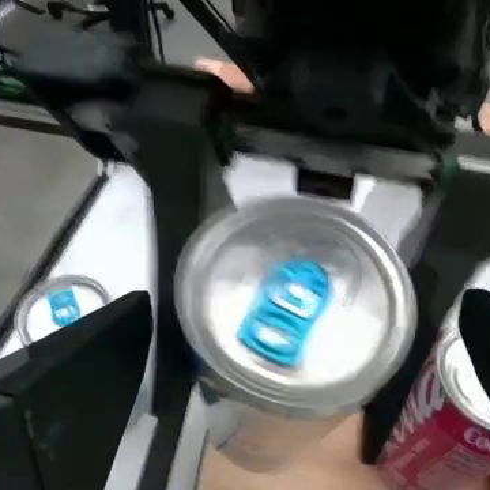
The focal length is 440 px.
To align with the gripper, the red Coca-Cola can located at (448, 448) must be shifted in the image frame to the left.
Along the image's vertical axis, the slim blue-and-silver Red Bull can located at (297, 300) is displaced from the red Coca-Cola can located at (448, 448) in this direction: up.
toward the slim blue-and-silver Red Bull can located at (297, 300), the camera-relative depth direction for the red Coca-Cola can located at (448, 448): closer
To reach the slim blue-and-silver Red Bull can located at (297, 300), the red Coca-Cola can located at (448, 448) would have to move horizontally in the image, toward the left.
